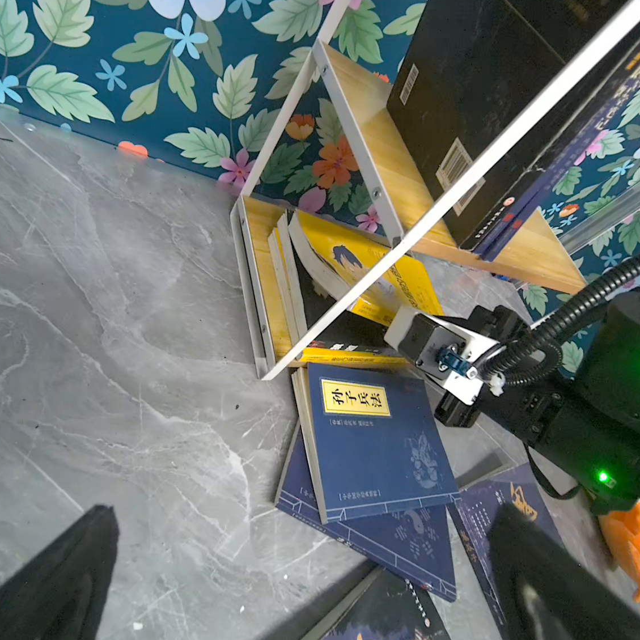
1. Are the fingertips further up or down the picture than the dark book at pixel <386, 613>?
The fingertips are further up in the picture.
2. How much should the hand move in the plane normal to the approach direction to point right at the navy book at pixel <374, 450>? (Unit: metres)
It's 0.071 metres right and 0.193 metres down.
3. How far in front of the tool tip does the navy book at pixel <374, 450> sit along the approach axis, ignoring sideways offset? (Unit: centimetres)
21.1 centimetres more.
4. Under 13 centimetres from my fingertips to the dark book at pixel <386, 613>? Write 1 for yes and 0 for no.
0
